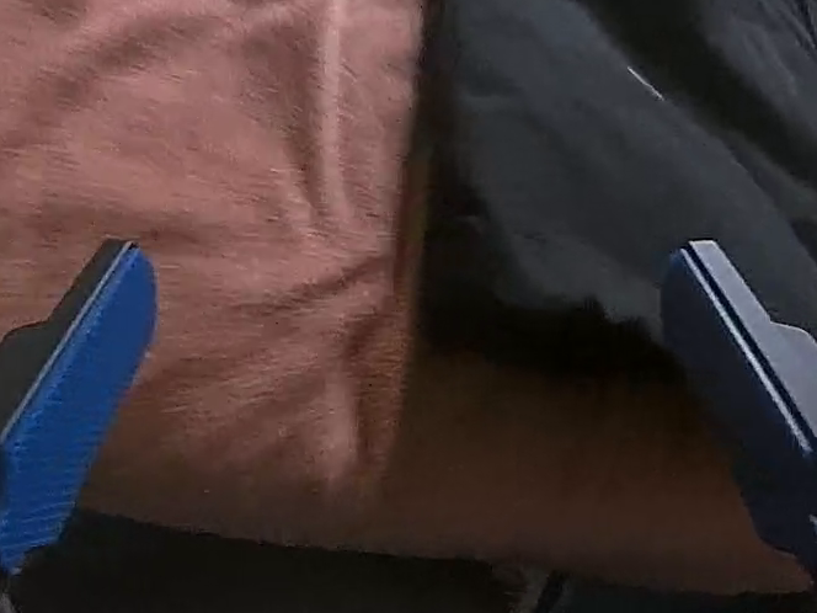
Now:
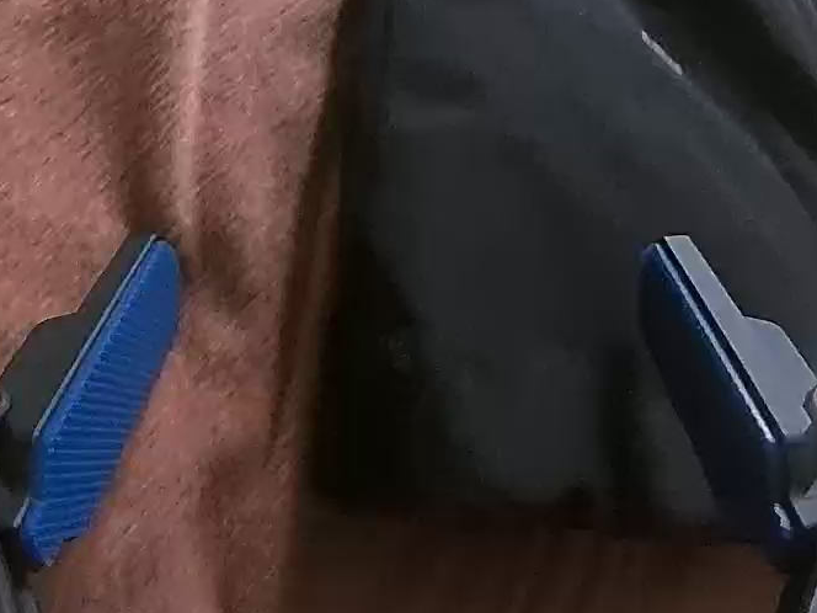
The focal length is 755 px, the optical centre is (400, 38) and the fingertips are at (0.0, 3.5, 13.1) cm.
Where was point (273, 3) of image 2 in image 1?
[375, 44]
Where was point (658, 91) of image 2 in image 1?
[644, 106]
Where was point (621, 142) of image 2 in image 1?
[617, 132]
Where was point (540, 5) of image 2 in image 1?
[554, 47]
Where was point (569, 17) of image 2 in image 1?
[575, 55]
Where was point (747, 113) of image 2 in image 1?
[718, 129]
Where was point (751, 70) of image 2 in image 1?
[718, 98]
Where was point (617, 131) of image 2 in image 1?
[613, 125]
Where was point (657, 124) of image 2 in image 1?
[644, 127]
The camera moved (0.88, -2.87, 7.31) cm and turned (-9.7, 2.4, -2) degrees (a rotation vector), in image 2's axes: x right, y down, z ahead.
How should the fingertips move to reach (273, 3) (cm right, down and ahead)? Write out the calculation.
Match in image 1: (375, 44)
Lens distortion: small
Without the rotation = (375, 44) rotated by (9.7, -2.4, 2) degrees = (345, -86)
Parallax in y = -86 - 3 = -89 px
Pixels from centre = -86 - 38 = -124 px
Depth = (focal length * move down - pixels from centre * move ahead) / parallax = (755 * (-2.87) - (-124) * 7.31) / (-89) = (-2166.85 - (-906.44)) / (-89) = -1260.41 / (-89) = 14.2 cm
Right of the camera = (x - centre x) * depth / focal length = (273 - 400) * 14.2 / 755 = -2.4 cm
Down from the camera = (y - centre y) * depth / focal length = (3 - 38) * 14.2 / 755 = -0.7 cm
From the fingertips = (right, down, depth) - fingertips = (-2.4, -0.7, 14.2) - (0.0, 3.5, 13.1) = (-2.4, -4.2, 1.1) cm
Between the fingers? no
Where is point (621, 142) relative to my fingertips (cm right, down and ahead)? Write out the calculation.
Match in image 1: (617, 132)
Lens distortion: small
Without the rotation = (617, 132) rotated by (9.7, -2.4, 2) degrees = (581, 10)
Parallax in y = 10 - 142 = -132 px
Pixels from centre = 10 - 38 = -28 px
Depth = (focal length * move down - pixels from centre * move ahead) / parallax = (755 * (-2.87) - (-28) * 7.31) / (-132) = (-2166.85 - (-204.68)) / (-132) = -1962.17 / (-132) = 14.9 cm
Right of the camera ~ 4.5 cm
Down from the camera ~ 2.1 cm
From the fingertips = (right, down, depth) - fingertips = (4.5, 2.1, 14.9) - (0.0, 3.5, 13.1) = (4.5, -1.4, 1.8) cm
Between the fingers? no
